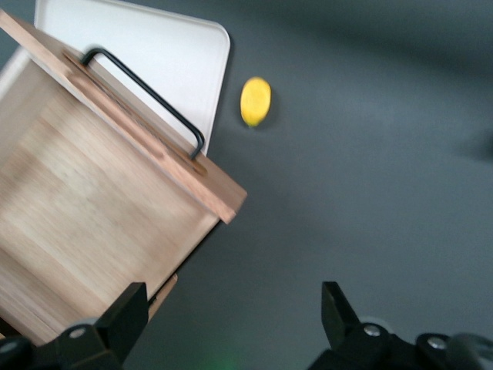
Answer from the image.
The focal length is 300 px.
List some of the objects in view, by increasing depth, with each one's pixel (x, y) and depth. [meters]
1. wooden drawer: [98, 196]; 0.387 m
2. yellow lemon: [256, 95]; 0.525 m
3. white tray: [184, 59]; 0.563 m

